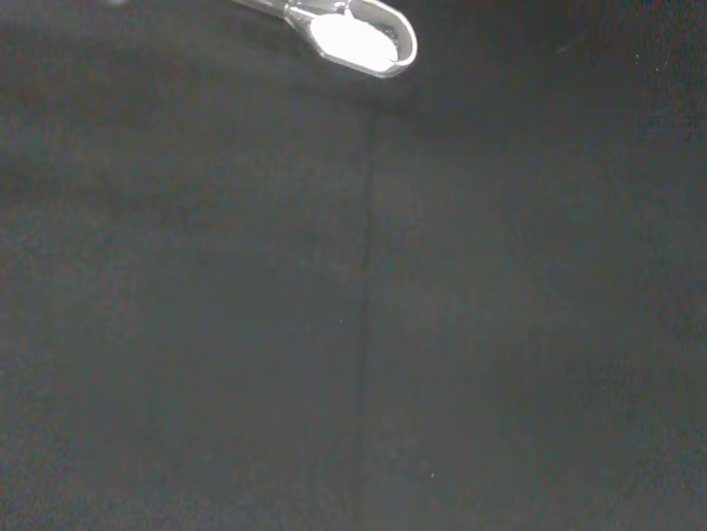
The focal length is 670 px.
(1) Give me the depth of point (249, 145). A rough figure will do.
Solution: 33cm
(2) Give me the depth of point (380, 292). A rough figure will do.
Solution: 33cm
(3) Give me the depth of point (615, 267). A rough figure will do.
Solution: 38cm
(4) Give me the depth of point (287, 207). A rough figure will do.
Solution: 33cm
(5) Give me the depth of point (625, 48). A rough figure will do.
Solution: 43cm
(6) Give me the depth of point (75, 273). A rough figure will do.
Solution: 29cm
